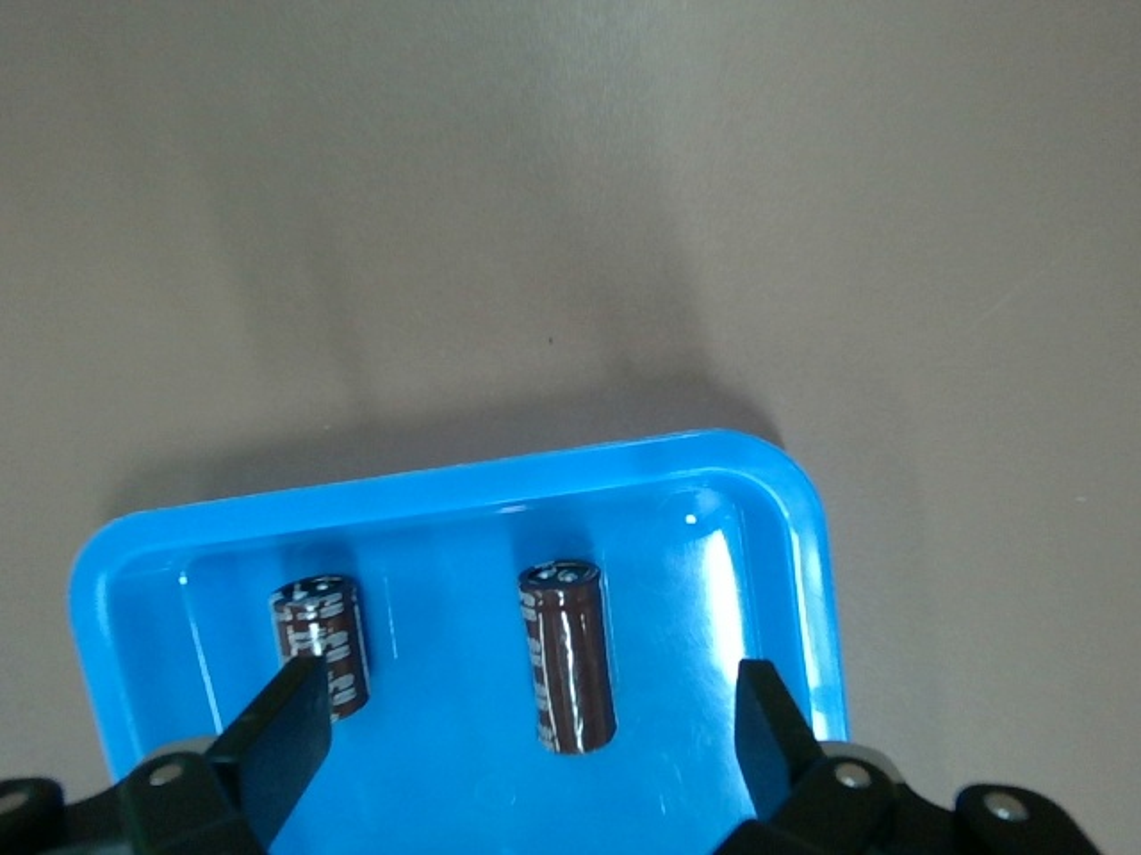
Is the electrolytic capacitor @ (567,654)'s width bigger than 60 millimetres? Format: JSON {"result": false}
